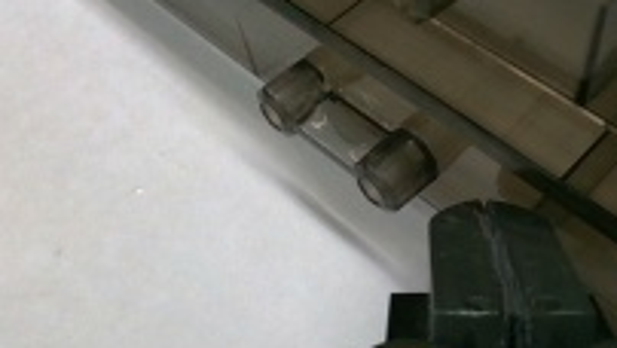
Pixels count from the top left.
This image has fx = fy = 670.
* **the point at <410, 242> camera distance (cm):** 12.2
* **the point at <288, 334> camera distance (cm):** 11.8
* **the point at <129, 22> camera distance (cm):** 17.4
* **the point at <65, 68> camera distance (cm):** 16.8
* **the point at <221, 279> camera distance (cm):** 12.7
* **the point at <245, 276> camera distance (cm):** 12.6
